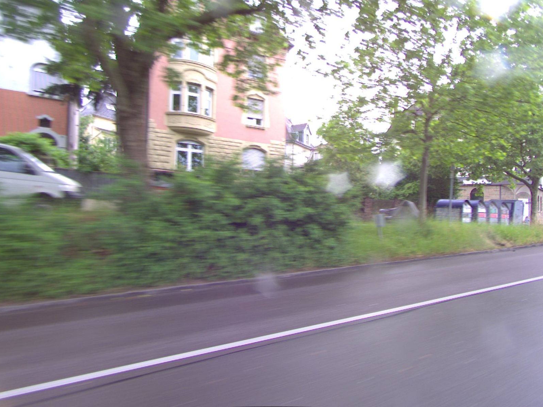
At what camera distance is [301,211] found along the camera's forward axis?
8100mm

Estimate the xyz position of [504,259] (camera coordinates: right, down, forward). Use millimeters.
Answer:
(7360, 1701, 10496)

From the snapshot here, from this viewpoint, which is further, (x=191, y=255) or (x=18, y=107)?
(x=18, y=107)

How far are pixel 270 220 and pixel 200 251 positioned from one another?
1994 mm

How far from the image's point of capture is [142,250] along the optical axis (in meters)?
6.36

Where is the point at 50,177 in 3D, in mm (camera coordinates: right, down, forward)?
(-5798, -663, 8820)

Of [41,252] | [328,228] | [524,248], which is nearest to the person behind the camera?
[41,252]

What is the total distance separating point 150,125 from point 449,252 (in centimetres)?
1702

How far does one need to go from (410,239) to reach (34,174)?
457 inches

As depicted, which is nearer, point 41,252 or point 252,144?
point 41,252

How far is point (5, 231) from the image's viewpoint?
5.16 meters

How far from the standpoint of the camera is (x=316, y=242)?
8606mm

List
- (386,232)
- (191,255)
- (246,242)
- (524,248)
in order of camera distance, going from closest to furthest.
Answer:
(191,255) → (246,242) → (386,232) → (524,248)

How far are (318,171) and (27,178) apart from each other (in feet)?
24.3

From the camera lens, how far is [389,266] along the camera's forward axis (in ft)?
30.6

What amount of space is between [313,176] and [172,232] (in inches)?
149

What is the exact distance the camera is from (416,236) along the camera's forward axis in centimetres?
1198

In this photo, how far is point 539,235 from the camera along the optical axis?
16163mm

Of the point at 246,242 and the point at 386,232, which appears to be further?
the point at 386,232

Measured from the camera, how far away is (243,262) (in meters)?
7.45

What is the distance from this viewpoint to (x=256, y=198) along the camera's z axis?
7.24 m

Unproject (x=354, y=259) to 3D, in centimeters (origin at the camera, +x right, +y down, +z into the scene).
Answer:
(227, 149, 913)

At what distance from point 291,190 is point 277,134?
16.6 metres
